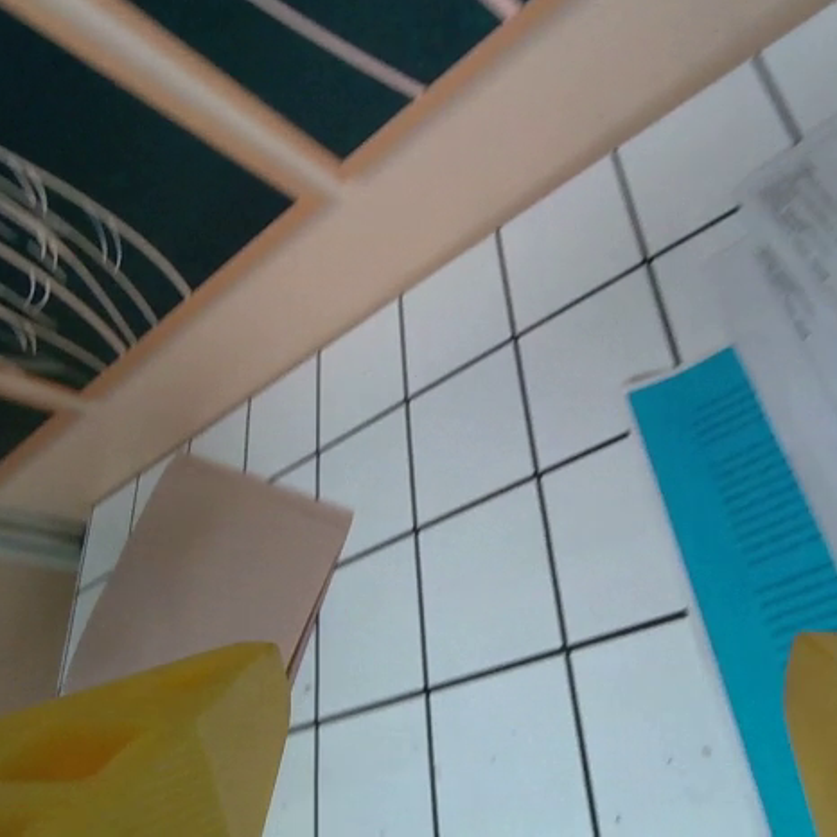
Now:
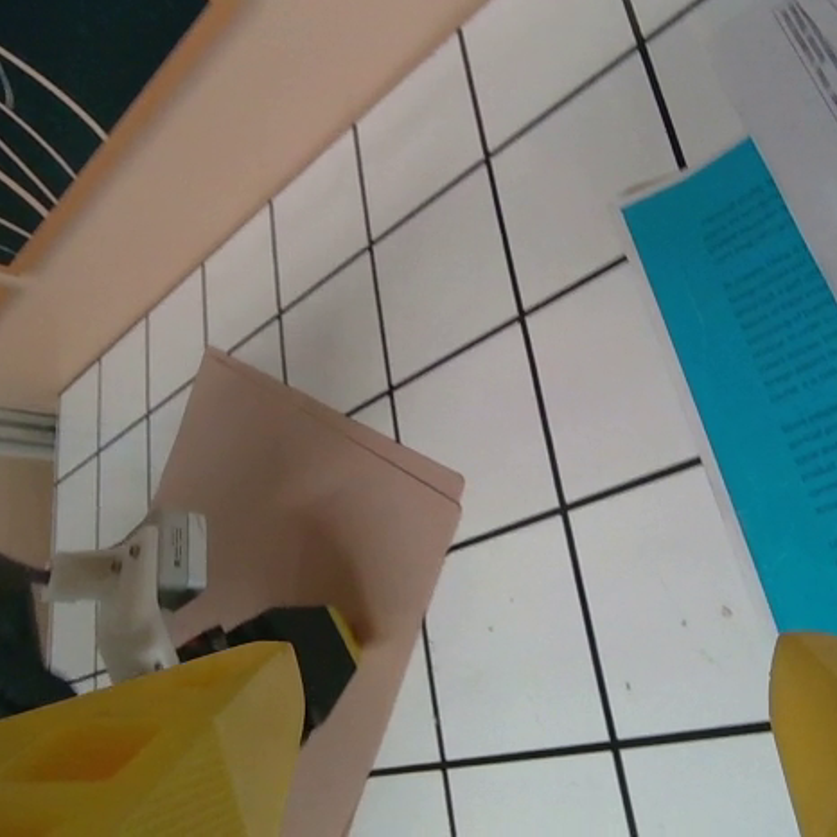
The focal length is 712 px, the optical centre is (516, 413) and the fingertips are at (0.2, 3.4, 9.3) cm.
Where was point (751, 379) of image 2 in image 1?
[731, 546]
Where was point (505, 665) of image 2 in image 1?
[505, 795]
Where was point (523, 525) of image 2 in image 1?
[528, 662]
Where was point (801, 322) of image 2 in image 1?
[771, 501]
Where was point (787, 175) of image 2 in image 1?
[761, 379]
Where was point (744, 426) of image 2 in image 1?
[724, 586]
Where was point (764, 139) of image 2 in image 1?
[742, 349]
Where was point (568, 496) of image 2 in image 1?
[570, 638]
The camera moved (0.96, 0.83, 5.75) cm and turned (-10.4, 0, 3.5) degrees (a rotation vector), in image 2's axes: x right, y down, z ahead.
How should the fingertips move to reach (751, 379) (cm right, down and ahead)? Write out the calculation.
Same point in image 1: (731, 546)
Lens distortion: small
Without the rotation = (731, 546) rotated by (10.4, 0, -3.5) degrees = (731, 402)
Shift in y = 402 − 379 = 23 px
Pixels from centre = 402 − 413 = -11 px
Depth = (focal length × move down − pixels from centre × move ahead) / shift = (712 × 0.83 − (-11) × 5.75) / 23 = (590.96 − (-63.25)) / 23 = 654.21 / 23 = 28.4 cm
Right of the camera = (x − centre x) × depth / focal length = (751 − 516) × 28.4 / 712 = 9.4 cm
Down from the camera = (y − centre y) × depth / focal length = (379 − 413) × 28.4 / 712 = -1.4 cm
Offset = (right, down, depth) − fingertips = (9.4, -1.4, 28.4) − (0.2, 3.4, 9.3) = (9.2, -4.8, 19.1) cm
If I closed now, would that point be between the fingertips? no
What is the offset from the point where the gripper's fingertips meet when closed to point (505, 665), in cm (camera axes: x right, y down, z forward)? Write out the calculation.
Same point in image 1: (505, 795)
Lens distortion: small, but the parallax is too slight for a reliable depth
Depth ≈ 32.8 cm
Right of the camera = (x − centre x) × depth / focal length = (505 − 516) × 32.8 / 712 = -0.5 cm
Down from the camera = (y − centre y) × depth / focal length = (665 − 413) × 32.8 / 712 = 11.6 cm
Offset = (right, down, depth) − fingertips = (-0.5, 11.6, 32.8) − (0.2, 3.4, 9.3) = (-0.7, 8.2, 23.5) cm
If I closed now, would that point be between the fingertips? no
